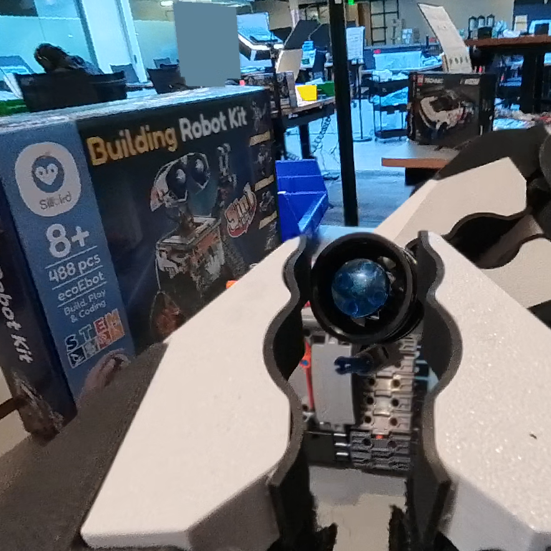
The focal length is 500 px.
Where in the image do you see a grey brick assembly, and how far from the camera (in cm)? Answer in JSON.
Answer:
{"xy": [348, 400], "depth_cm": 29.4}

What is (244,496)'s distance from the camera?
68mm

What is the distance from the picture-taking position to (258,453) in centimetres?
7.3

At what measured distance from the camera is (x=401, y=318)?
0.126 metres

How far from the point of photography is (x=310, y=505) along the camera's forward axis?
0.975 ft

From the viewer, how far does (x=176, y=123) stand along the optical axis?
1.427 feet

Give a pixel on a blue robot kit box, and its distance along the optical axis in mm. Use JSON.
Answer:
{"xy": [128, 225], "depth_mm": 401}

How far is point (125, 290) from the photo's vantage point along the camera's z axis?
0.407 m

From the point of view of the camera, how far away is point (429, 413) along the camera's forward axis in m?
0.075

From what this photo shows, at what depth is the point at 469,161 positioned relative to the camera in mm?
192
